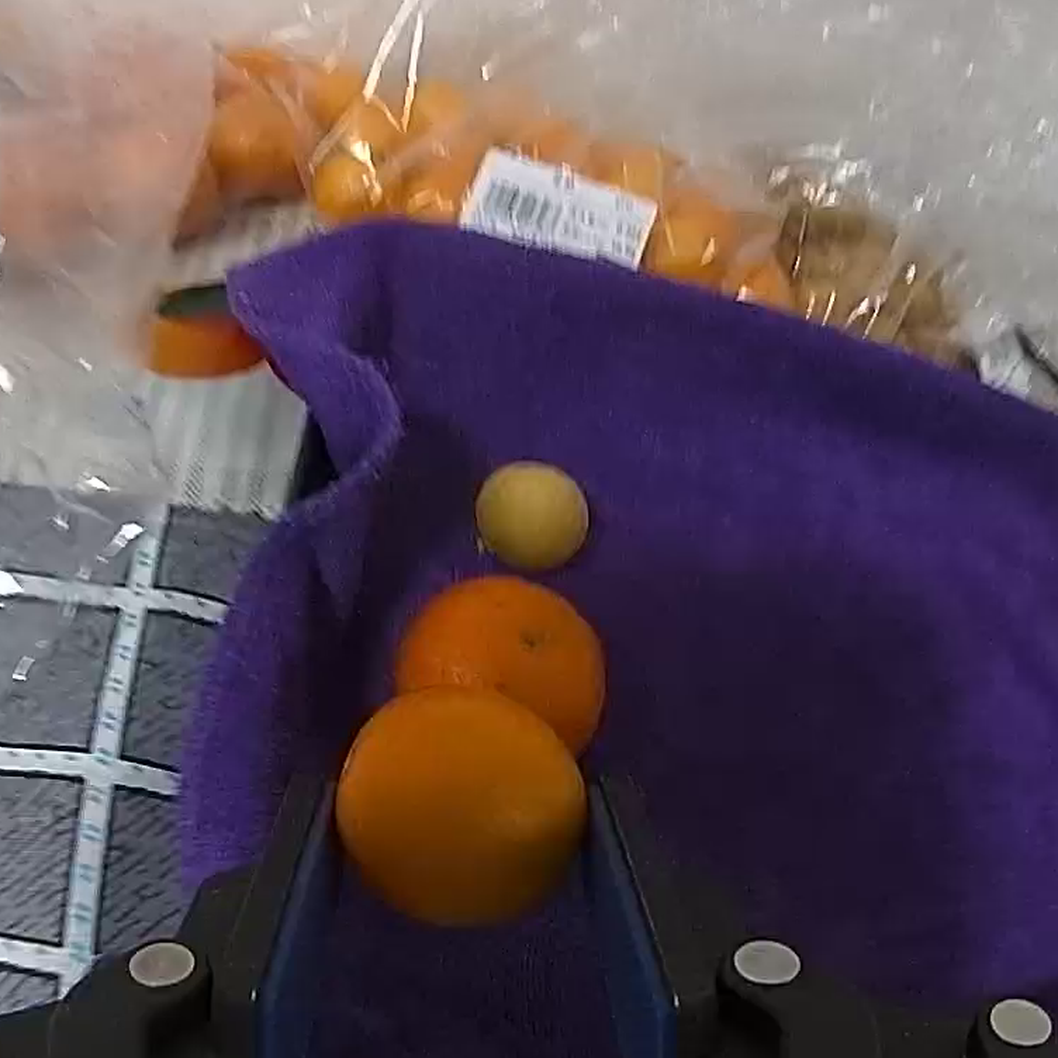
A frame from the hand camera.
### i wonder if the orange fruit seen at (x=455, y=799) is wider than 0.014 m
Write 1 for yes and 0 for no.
1

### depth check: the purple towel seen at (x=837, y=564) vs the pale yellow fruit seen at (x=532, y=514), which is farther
purple towel

